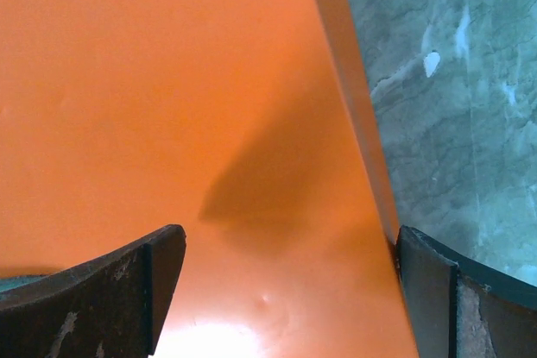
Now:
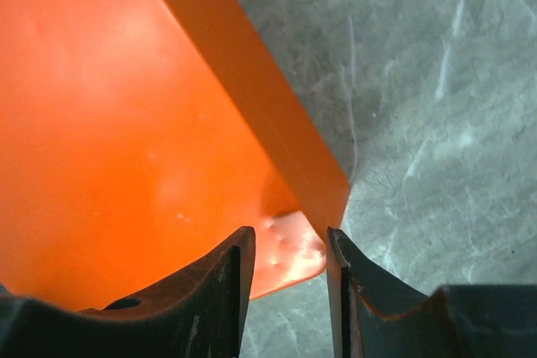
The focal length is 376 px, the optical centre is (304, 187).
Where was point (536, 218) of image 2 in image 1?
out of view
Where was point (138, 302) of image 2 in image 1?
on the gripper
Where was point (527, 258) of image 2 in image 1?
out of view
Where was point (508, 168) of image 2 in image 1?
out of view
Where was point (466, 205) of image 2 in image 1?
out of view
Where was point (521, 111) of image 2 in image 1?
out of view
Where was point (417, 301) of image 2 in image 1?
on the gripper
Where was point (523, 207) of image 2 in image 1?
out of view
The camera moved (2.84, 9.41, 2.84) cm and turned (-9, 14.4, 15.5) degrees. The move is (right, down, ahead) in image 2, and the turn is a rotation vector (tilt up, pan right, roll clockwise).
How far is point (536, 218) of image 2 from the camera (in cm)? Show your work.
Match in image 1: out of view, so can't triangulate
Depth by eye ≈ 19.8 cm
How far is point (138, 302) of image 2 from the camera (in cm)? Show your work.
Match in image 1: it moves with the camera, so can't triangulate
Depth by eye ≈ 7.3 cm
